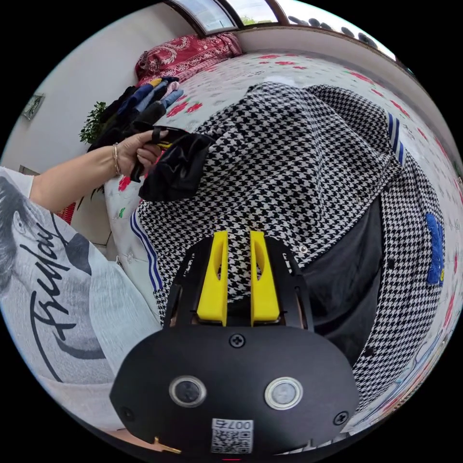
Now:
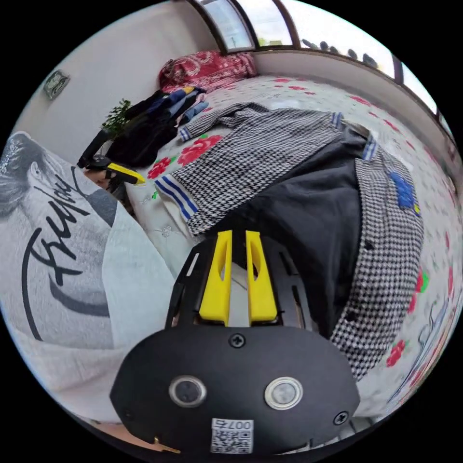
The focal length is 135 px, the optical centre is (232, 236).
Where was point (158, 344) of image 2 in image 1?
on the gripper
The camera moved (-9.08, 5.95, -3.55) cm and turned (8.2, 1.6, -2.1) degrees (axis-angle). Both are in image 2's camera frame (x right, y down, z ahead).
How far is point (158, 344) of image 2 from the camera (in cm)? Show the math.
In image 1: it moves with the camera, so can't triangulate
Depth by eye ≈ 4.0 cm
